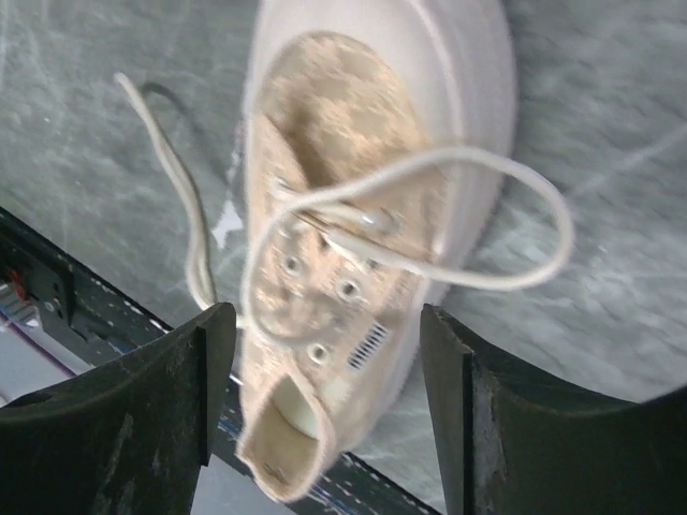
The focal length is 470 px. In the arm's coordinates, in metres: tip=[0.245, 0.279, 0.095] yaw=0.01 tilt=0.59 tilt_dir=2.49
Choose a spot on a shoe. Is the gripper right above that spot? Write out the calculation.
Shoe: pixel (382, 97)
Where the gripper would land: (372, 266)
Gap right in the picture: about 0.000 m
Gap up in the picture: about 0.060 m
Picture right, in the arm's axes = (cos(yaw), sin(yaw)) = (cos(0.01), sin(0.01)) = (1.000, 0.010)
Picture up, in the arm's axes = (-sin(yaw), cos(yaw)) = (-0.010, 1.000)
Move = gap right * picture right + gap up * picture up = 0.000 * (1.000, 0.010) + 0.060 * (-0.010, 1.000) = (-0.001, 0.060) m
Target = tip + move = (0.245, 0.279) + (-0.001, 0.060) = (0.244, 0.339) m
Distance to move = sqrt((-0.001)^2 + 0.060^2) = 0.060 m
Lined up (within 0.02 m)? 0.060 >= 0.02, so no
